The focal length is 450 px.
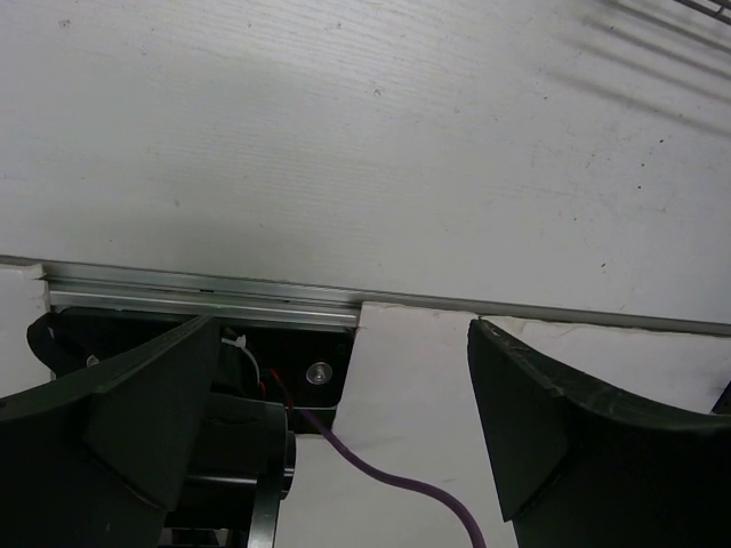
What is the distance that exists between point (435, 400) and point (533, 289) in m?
0.124

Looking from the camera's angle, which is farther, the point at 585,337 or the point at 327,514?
the point at 327,514

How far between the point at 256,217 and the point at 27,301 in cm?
15.0

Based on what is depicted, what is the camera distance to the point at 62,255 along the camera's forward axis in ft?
0.898

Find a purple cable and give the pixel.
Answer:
(392, 481)

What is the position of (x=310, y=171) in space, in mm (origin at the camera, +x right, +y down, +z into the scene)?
(-30, -68, 285)

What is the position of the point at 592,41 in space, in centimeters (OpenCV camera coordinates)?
(15.3, -15.4, 28.9)

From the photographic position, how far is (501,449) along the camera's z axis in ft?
0.368

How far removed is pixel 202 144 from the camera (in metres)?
0.265

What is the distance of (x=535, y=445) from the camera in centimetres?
9.2

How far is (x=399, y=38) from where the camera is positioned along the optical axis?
0.264 metres

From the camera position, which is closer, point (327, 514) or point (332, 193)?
point (332, 193)

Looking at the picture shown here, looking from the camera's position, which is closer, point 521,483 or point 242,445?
point 521,483

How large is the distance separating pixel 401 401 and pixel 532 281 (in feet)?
0.477

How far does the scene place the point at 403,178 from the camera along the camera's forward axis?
0.300 meters

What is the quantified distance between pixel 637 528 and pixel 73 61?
0.297 m

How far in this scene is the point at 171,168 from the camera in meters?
0.267

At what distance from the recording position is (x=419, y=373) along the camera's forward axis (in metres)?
0.367
